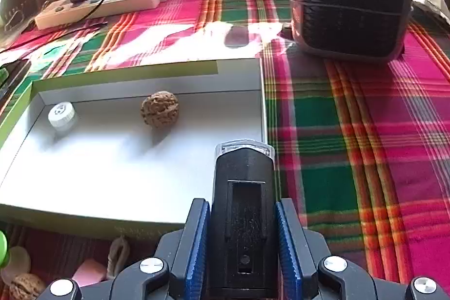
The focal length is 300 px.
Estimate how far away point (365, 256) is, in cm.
16.1
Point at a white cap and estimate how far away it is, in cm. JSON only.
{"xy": [63, 114], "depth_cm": 24.3}
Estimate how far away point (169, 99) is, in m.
0.23
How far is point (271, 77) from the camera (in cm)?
28.4
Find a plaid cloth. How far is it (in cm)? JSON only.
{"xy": [407, 160], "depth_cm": 20.5}
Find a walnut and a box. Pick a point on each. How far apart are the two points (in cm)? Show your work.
Walnut: at (161, 107), depth ≈ 22.9 cm
Box: at (117, 175), depth ≈ 21.6 cm
Difference across the image ≈ 6.2 cm
Depth difference = 22.9 - 21.6 = 1.3 cm
Distance = sqrt(difference across the image^2 + depth difference^2) = sqrt(6.2^2 + 1.3^2) = 6.3 cm
